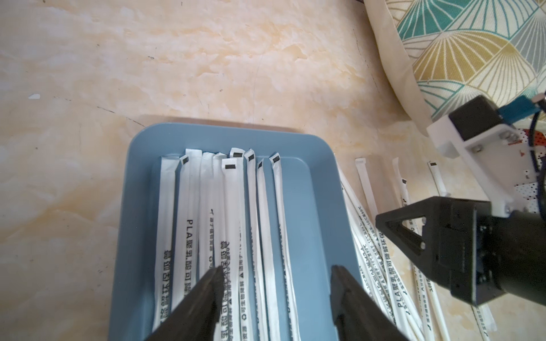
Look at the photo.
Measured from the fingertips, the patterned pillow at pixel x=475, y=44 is 336 mm away.
